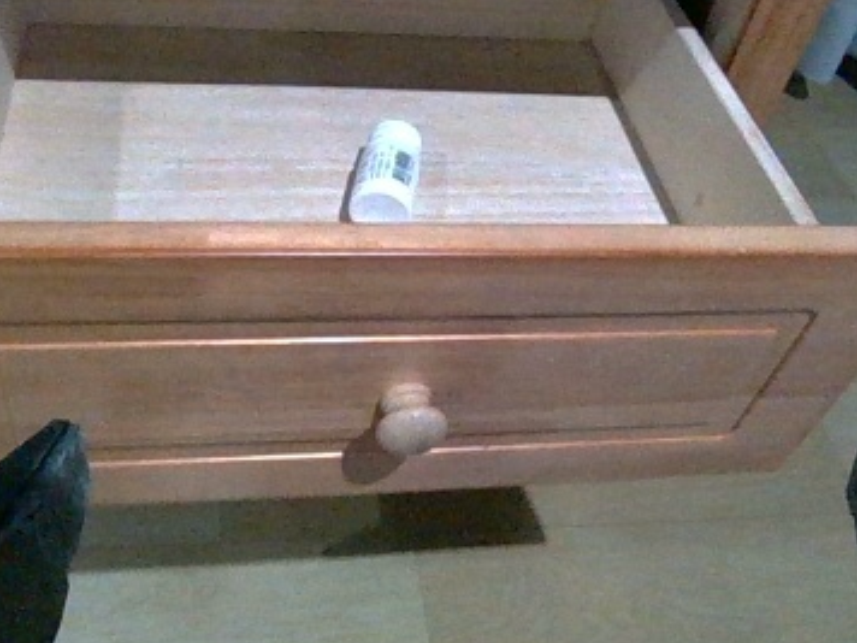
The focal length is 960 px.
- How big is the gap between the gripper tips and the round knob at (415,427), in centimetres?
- 22.9 cm
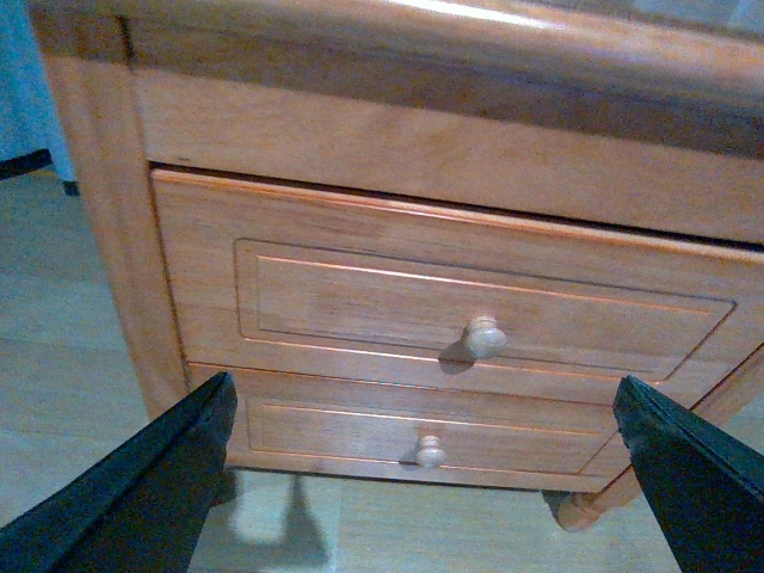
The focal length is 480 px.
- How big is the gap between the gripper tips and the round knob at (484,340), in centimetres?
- 18.0 cm
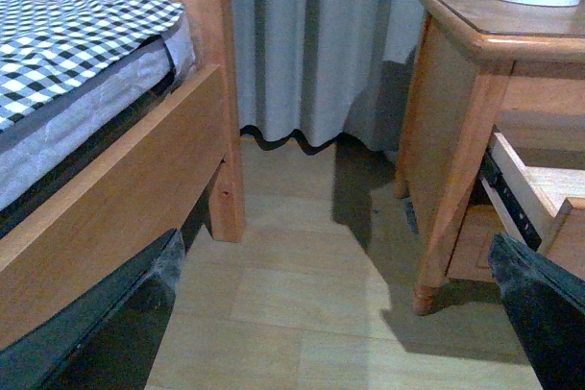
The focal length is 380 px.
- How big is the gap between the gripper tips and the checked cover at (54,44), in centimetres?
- 35.2 cm
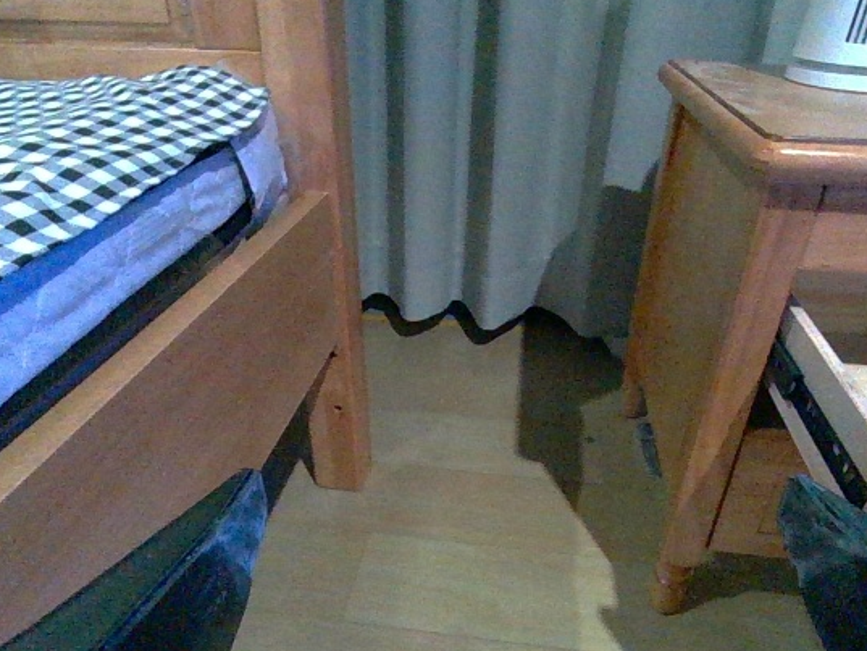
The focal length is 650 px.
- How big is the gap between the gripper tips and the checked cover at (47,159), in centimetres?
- 35.1 cm
